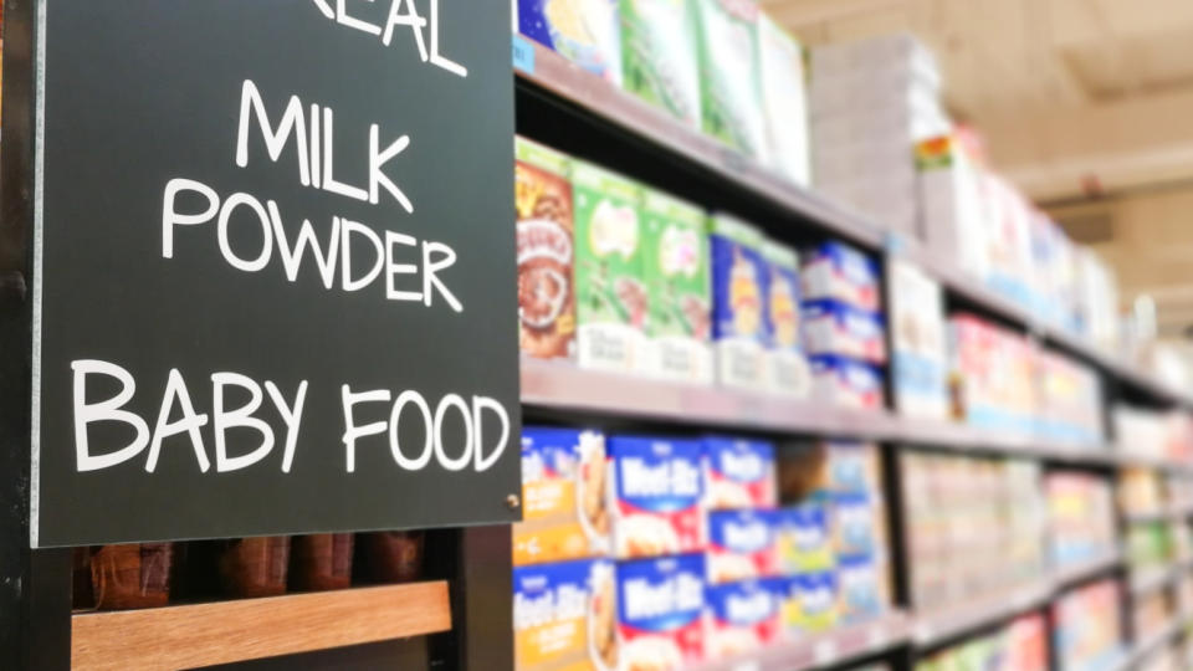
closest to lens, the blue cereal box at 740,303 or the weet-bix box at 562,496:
the weet-bix box
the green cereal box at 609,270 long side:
0.9 ft
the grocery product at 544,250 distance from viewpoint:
7.5 ft
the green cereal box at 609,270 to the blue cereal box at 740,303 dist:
1.3 ft
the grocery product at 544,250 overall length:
0.9 ft
